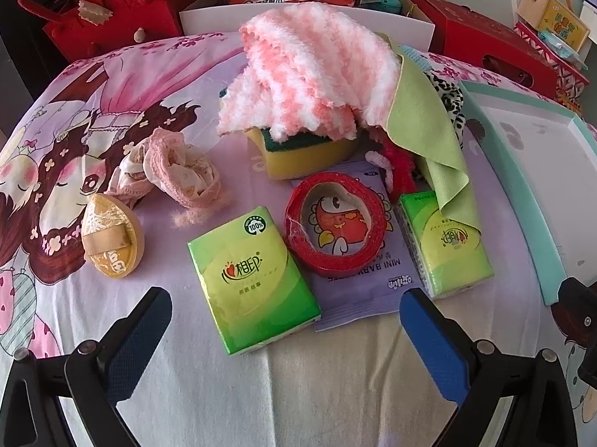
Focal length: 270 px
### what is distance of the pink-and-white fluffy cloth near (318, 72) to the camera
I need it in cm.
12.9 centimetres

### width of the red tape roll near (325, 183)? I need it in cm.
5.2 centimetres

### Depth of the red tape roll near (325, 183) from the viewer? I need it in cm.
14.6 centimetres

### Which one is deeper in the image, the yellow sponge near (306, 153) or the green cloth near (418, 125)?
The yellow sponge

